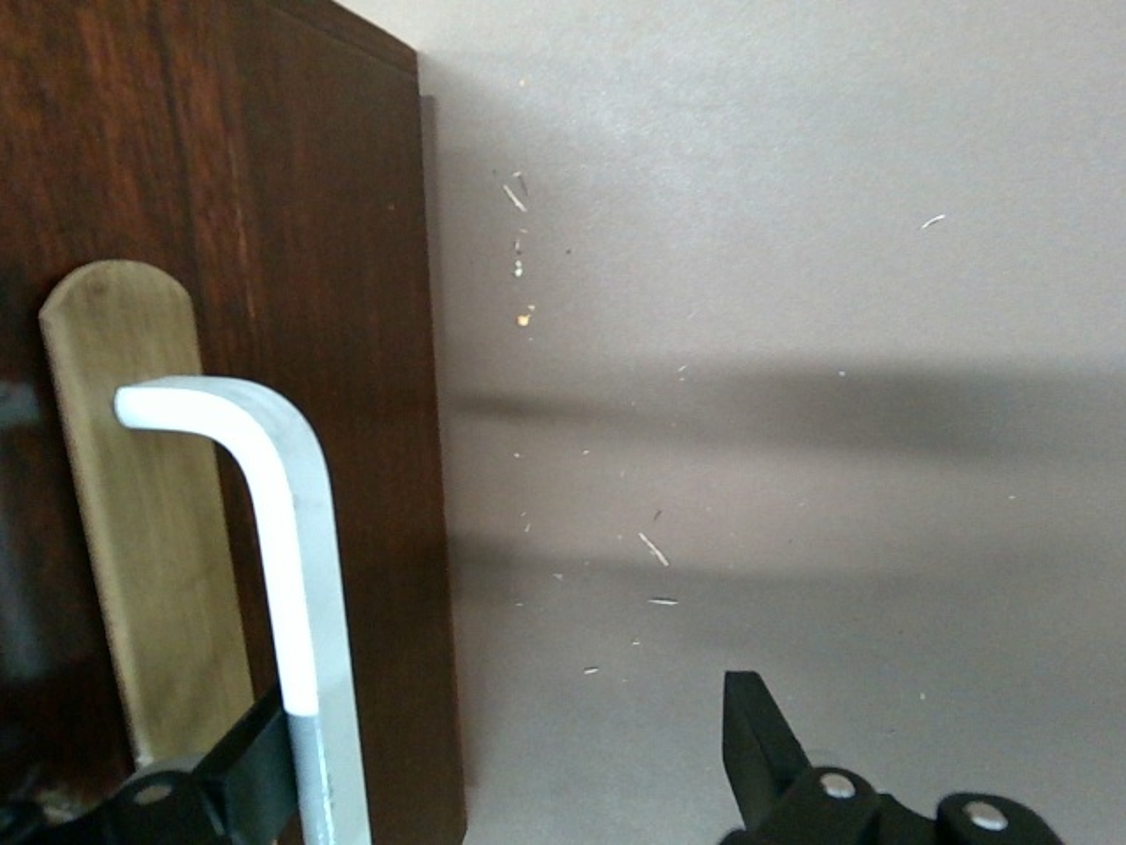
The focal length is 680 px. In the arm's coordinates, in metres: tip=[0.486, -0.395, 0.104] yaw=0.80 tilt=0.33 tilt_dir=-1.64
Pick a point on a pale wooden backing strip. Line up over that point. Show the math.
Pale wooden backing strip: pixel (132, 513)
Where the gripper would land: (613, 506)
Gap right in the image ≈ -0.061 m
Gap up in the image ≈ 0.057 m
Image right, in the arm's axes = (cos(yaw), sin(yaw)) = (cos(0.80), sin(0.80)) = (0.697, 0.717)
Image up, in the arm's axes = (-sin(yaw), cos(yaw)) = (-0.717, 0.697)
Move = gap right * image right + gap up * image up = -0.061 * (0.697, 0.717) + 0.057 * (-0.717, 0.697) = (-0.083, -0.004) m
New position = tip + move = (0.486, -0.395) + (-0.083, -0.004) = (0.403, -0.399) m
Length of the move = sqrt((-0.083)^2 + (-0.004)^2) = 0.083 m
Lined up to begin with (within 0.02 m)? 0.083 >= 0.02, so no
